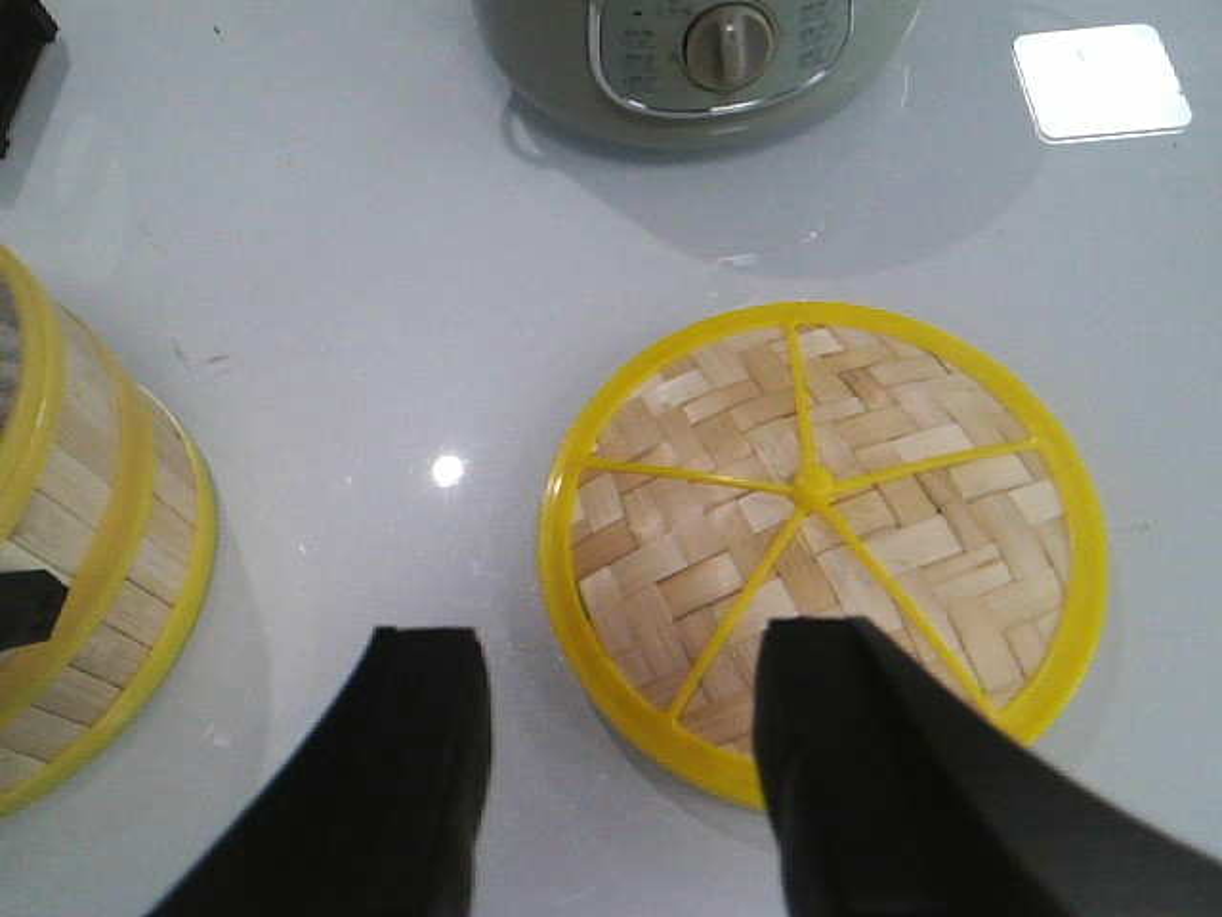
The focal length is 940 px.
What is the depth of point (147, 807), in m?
0.374
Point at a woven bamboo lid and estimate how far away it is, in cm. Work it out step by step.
Location: (816, 459)
Endpoints: (548, 604), (1088, 478)
Span in pixels = √((1088 - 548)² + (604 - 478)²) = 555 px
Actual span ≈ 22.0 cm
Distance = focal length · actual span / span in pixels = 940 · 22.0 / 555 = 37.3 cm
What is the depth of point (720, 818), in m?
0.348
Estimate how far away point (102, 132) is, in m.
0.576
